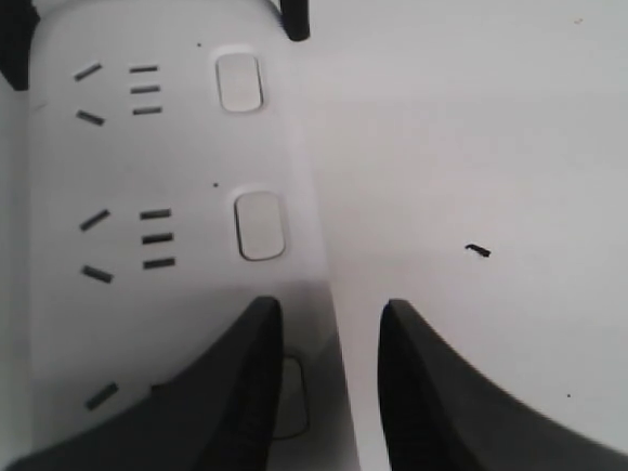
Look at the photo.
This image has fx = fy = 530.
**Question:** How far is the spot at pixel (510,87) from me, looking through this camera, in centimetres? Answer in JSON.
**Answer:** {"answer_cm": 17.1}

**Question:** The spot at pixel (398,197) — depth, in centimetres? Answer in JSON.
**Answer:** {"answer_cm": 16.0}

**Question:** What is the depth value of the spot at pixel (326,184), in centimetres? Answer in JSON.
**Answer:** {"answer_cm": 15.8}

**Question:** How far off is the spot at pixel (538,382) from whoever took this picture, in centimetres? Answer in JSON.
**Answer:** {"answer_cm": 15.0}

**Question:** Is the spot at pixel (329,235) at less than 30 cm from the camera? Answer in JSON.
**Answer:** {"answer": true}

